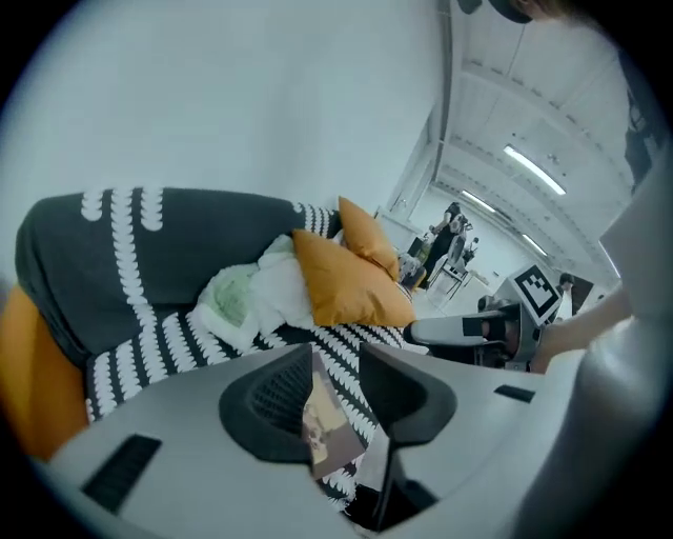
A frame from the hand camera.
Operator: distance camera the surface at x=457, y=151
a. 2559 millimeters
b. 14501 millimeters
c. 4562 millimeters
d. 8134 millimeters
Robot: a. 2559 millimeters
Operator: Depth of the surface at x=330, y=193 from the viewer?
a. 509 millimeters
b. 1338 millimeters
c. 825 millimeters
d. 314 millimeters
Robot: c. 825 millimeters
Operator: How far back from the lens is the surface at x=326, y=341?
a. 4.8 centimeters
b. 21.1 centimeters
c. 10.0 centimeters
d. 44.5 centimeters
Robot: d. 44.5 centimeters
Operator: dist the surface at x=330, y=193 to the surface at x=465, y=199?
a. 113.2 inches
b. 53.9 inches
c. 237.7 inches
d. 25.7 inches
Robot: c. 237.7 inches
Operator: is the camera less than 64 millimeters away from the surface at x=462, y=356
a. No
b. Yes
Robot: a. No
